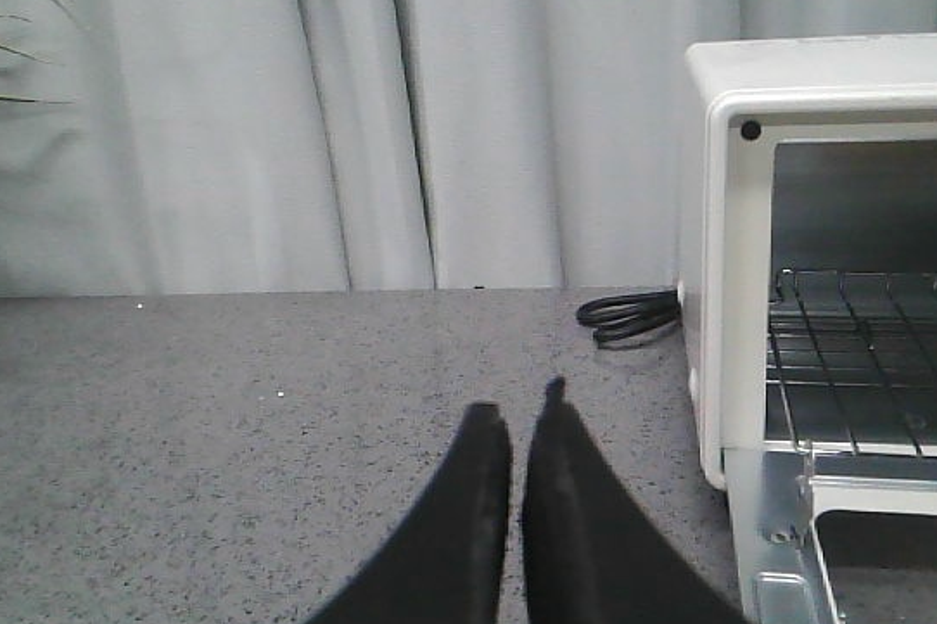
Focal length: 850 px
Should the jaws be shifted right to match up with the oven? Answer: yep
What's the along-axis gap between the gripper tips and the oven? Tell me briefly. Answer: Something like 29.9 centimeters.
